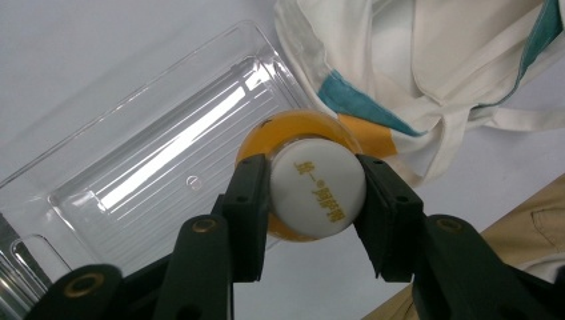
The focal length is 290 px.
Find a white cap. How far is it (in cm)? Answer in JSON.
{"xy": [316, 170], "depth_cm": 9.1}
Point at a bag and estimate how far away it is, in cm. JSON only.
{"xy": [411, 67], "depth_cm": 30.3}
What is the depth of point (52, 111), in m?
0.279
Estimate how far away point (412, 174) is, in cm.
27.7
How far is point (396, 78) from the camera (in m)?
0.301
